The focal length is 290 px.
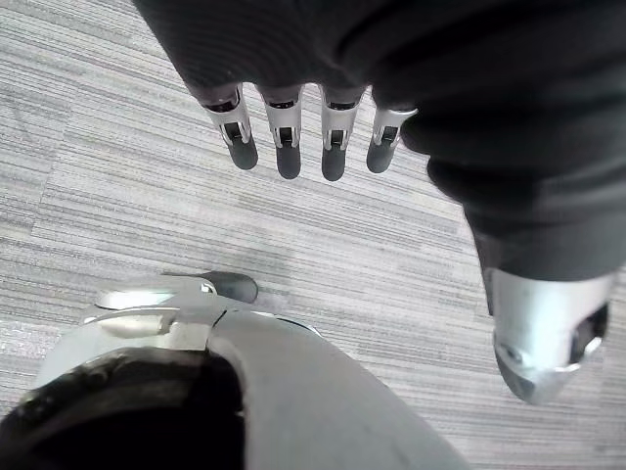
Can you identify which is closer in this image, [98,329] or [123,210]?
[98,329]

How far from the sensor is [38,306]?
0.48 meters

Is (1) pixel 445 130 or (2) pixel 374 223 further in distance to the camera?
(2) pixel 374 223

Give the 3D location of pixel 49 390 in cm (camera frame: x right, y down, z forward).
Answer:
(-9.2, 5.0, 9.9)

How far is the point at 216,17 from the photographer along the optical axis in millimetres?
66

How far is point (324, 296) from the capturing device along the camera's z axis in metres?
0.63

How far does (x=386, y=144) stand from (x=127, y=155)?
0.56 m

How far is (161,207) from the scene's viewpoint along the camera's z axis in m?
0.55

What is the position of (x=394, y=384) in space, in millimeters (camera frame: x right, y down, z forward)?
(157, 308, 648)

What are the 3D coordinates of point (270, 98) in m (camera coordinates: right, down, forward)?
(-0.019, -0.054, 0.110)

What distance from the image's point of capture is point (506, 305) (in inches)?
3.23

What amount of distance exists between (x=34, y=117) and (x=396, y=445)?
725mm

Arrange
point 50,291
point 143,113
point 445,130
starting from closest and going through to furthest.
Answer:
point 445,130, point 50,291, point 143,113

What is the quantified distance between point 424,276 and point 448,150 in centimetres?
67.4

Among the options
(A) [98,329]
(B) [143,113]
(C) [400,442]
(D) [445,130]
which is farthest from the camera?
(B) [143,113]

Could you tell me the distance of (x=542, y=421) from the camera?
0.77 m

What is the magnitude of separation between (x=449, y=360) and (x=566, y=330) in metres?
0.71

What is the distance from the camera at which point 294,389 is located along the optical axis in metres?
0.10

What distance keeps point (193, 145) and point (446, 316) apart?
2.191 ft

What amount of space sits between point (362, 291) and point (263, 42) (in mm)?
610

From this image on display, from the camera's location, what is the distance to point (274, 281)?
60.2cm

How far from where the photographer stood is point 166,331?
155 millimetres

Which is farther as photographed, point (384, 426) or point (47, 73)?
point (47, 73)
